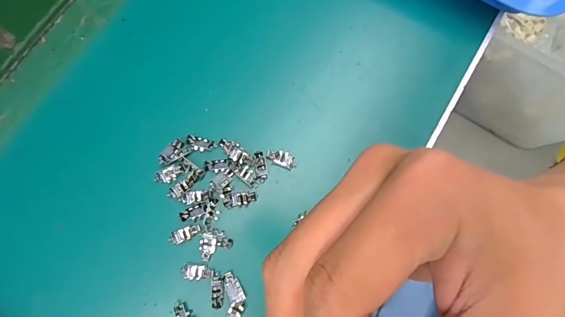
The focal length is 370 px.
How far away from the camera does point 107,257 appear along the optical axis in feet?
1.059

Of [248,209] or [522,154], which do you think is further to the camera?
[522,154]

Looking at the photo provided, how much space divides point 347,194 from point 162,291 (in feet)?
0.867

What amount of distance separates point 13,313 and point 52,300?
2.7 centimetres

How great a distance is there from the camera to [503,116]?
1.017 m

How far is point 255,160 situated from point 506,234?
0.225 m

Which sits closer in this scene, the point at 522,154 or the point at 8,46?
the point at 8,46

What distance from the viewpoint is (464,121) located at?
1099 millimetres

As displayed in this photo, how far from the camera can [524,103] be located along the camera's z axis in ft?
3.025

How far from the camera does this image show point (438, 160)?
10.5 centimetres

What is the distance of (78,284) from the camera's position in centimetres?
30.8

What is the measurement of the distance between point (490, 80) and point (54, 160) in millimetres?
955

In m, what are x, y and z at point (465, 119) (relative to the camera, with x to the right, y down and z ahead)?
(0.546, -0.117, 1.100)

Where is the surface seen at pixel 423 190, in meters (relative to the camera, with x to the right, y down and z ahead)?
(0.039, 0.009, 0.101)

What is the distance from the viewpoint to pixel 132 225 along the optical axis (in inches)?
13.26

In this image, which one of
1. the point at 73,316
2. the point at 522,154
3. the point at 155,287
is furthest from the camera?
the point at 522,154

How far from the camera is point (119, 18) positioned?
0.340m

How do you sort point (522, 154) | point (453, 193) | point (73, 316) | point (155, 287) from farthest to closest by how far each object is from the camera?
1. point (522, 154)
2. point (155, 287)
3. point (73, 316)
4. point (453, 193)

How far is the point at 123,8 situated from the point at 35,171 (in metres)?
0.165

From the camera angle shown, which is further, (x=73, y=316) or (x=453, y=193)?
(x=73, y=316)

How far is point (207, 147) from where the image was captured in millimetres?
314

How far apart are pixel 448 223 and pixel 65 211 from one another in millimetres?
320

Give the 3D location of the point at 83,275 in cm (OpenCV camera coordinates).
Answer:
(-16.8, 9.9, 31.2)
